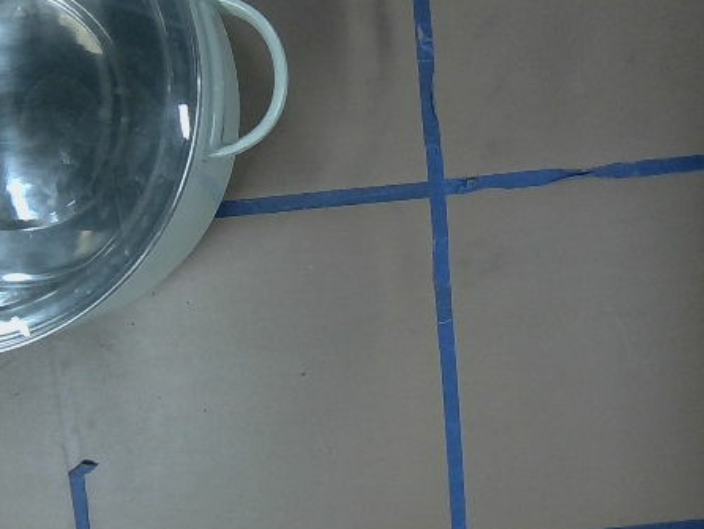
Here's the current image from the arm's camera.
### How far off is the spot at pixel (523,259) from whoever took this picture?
46.0 cm

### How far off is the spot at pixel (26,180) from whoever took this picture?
37.0 cm

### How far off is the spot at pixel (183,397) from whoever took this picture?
46.1 cm

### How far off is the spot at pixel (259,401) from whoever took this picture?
46.3 cm

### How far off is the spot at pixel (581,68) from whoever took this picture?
44.8 cm

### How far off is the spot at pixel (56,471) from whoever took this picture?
46.3 cm

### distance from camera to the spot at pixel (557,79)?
44.9 cm

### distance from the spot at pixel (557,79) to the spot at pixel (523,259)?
11.1 cm

